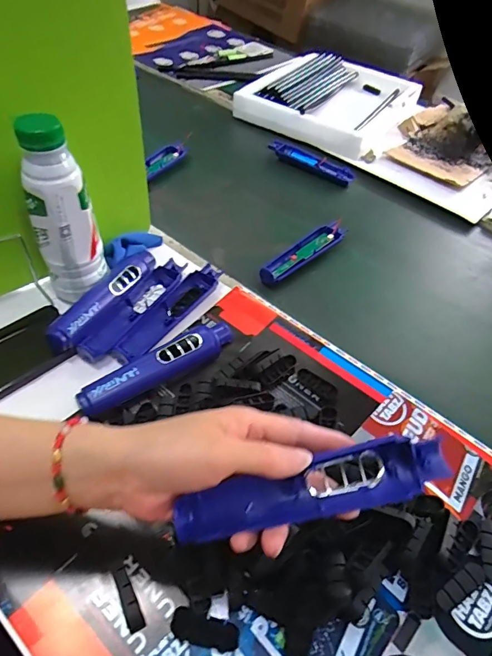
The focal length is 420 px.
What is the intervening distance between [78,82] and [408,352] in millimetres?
492

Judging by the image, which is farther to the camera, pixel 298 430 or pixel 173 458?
pixel 298 430

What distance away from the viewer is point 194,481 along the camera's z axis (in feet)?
0.806

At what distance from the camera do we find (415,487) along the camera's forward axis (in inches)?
10.47

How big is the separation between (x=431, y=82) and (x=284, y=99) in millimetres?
1801

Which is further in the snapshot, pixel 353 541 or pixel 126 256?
pixel 126 256

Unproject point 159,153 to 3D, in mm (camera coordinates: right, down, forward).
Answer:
(-151, -305, 743)

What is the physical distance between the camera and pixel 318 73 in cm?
99.8

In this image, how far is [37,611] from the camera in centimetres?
30.2

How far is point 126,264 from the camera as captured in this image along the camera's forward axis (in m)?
0.514

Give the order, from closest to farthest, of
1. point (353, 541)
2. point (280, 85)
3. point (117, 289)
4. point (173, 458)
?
point (173, 458) → point (353, 541) → point (117, 289) → point (280, 85)

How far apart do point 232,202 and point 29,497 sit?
21.25 inches

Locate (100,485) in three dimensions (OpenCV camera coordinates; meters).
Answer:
(-0.087, 0.094, 0.254)

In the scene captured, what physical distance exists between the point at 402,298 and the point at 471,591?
1.279 feet

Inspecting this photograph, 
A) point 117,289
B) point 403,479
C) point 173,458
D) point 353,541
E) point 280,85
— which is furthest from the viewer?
point 280,85

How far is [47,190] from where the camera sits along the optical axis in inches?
15.69

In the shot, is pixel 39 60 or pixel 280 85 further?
pixel 280 85

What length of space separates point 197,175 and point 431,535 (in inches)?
25.12

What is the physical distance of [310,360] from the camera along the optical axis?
468 millimetres

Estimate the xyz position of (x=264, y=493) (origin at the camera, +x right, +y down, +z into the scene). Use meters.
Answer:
(0.012, 0.106, 0.273)

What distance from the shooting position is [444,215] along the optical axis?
0.744 meters

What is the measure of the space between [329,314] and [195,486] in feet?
1.262

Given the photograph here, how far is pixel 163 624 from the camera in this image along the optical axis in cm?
30.5
